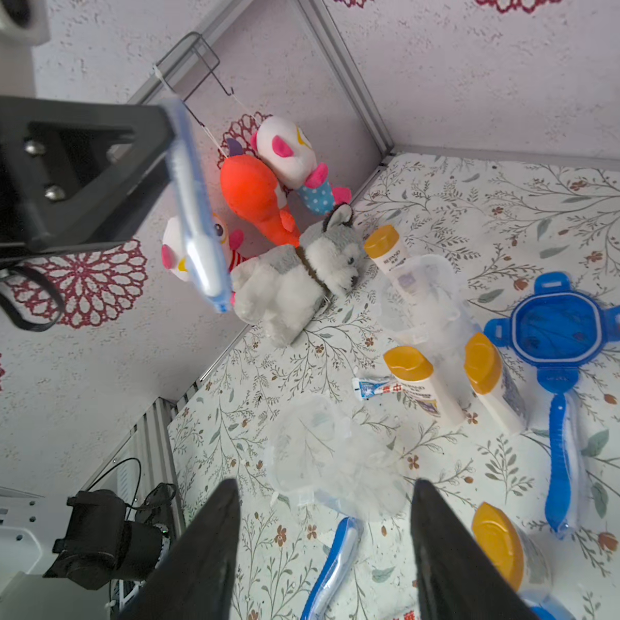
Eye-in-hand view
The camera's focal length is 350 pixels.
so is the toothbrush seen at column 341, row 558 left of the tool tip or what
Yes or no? No.
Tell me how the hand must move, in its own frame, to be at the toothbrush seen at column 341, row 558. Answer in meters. right: 0.015, down: 0.284 and forward: 0.144
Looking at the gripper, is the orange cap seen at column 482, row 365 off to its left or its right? right
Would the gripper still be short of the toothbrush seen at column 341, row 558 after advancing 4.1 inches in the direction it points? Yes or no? Yes.
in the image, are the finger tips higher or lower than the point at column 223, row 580 Higher.
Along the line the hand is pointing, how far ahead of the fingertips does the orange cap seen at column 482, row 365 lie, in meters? 0.153
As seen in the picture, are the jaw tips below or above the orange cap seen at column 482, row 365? Below.
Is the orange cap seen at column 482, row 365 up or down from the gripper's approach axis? down
